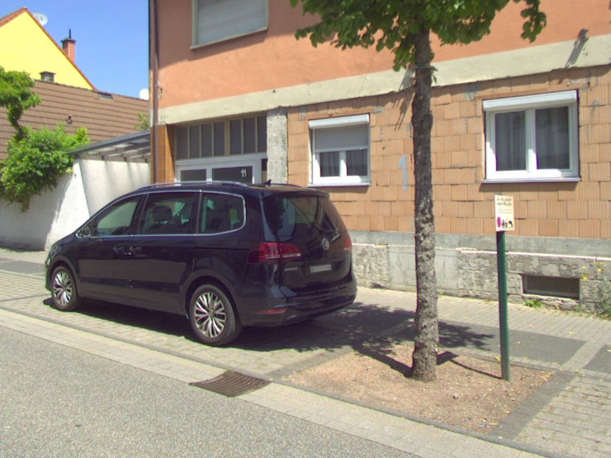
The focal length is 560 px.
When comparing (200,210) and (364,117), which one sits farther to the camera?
(364,117)

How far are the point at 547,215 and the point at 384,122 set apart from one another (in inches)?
113

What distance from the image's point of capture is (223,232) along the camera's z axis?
579 cm

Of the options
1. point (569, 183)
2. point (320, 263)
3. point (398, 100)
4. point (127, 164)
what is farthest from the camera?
point (127, 164)

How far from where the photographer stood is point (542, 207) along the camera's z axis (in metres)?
8.31

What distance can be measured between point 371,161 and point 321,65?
6.61 feet

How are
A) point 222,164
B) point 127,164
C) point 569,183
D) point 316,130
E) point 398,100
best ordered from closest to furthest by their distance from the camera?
point 569,183, point 398,100, point 316,130, point 222,164, point 127,164

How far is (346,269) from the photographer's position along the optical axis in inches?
255

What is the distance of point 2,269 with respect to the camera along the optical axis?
492 inches

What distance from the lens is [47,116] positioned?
75.7ft

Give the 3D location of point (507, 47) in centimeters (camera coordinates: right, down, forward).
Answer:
(294, -260, 843)

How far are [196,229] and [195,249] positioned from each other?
0.24m

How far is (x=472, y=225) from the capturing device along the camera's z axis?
8802mm

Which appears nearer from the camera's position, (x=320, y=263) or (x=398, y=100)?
(x=320, y=263)

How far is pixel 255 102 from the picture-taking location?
1105 cm

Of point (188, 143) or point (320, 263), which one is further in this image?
point (188, 143)

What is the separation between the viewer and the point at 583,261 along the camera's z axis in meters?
8.01

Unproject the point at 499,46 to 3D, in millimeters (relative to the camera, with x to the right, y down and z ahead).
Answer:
(2825, -2620, 8447)

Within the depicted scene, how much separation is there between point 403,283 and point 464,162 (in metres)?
2.13

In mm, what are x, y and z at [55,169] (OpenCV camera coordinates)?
(-7001, -1600, 15012)

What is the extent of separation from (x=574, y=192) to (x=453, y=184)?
1.64 metres

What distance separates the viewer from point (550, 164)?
8.56 m

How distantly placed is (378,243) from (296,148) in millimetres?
2368
